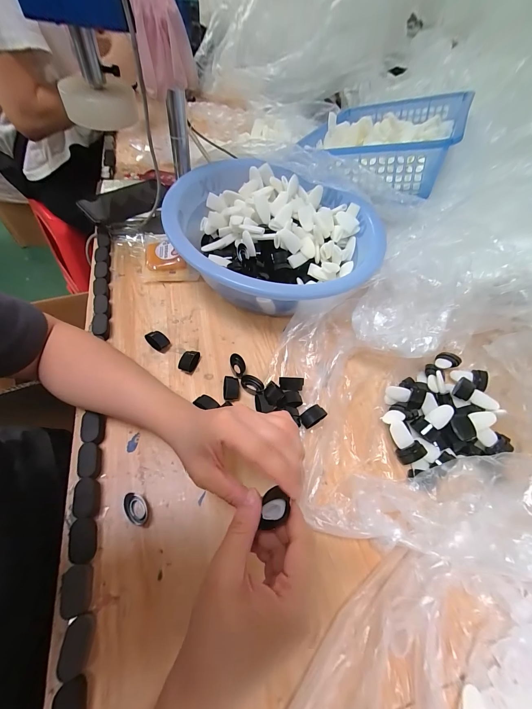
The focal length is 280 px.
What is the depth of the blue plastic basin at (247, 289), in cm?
47.6
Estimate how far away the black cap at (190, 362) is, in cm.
39.2
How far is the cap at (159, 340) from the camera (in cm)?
40.4
